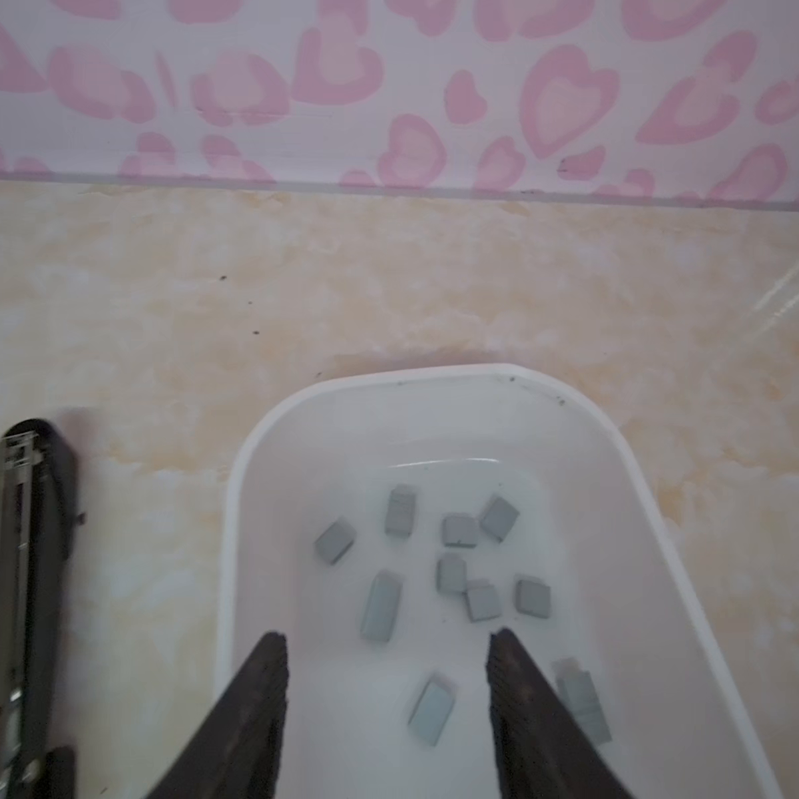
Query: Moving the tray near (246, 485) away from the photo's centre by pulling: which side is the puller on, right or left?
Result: Left
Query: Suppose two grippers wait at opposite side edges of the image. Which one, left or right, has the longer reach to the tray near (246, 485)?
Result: Right
